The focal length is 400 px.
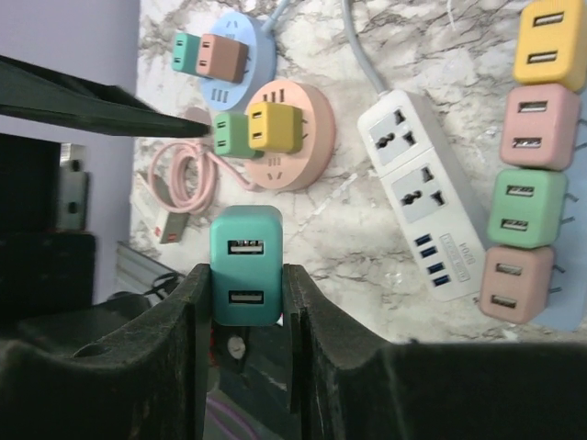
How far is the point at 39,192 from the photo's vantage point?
17.0cm

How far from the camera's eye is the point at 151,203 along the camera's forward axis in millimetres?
572

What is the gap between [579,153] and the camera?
0.764 feet

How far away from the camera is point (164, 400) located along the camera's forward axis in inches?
2.45

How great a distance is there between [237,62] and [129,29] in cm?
38.9

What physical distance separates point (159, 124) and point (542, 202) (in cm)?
18.6

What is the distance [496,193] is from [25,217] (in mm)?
233

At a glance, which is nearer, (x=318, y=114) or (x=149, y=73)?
(x=318, y=114)

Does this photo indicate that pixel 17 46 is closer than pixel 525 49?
No

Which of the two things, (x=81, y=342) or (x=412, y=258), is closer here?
(x=81, y=342)

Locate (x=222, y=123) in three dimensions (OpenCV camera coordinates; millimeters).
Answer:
(-69, -94, 384)

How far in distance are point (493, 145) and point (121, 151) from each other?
24.30 inches

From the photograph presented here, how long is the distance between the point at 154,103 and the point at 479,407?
66.7cm

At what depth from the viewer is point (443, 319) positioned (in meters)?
0.319

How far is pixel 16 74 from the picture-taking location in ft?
0.411

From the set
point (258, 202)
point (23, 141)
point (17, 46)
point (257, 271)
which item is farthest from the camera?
point (17, 46)

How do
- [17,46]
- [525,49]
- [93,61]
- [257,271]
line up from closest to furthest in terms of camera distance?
[257,271], [525,49], [17,46], [93,61]

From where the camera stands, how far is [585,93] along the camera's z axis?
23.0 cm

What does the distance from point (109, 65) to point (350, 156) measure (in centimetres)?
51.7

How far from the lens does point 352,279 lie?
37.5 centimetres

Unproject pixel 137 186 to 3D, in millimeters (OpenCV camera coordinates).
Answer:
(-243, -53, 604)

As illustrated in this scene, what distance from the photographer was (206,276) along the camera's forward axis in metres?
0.126

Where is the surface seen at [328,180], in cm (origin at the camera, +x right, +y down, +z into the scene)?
(3.3, -3.8, 39.0)
